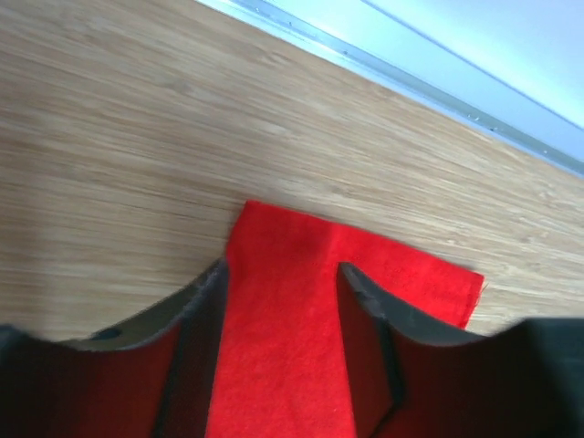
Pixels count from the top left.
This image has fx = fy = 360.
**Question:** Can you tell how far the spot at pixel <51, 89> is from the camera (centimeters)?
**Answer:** 11.7 cm

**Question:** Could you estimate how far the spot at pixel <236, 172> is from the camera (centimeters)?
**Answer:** 14.9 cm

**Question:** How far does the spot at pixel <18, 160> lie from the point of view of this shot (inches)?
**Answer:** 4.6 in

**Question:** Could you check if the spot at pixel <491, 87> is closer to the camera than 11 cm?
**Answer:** no

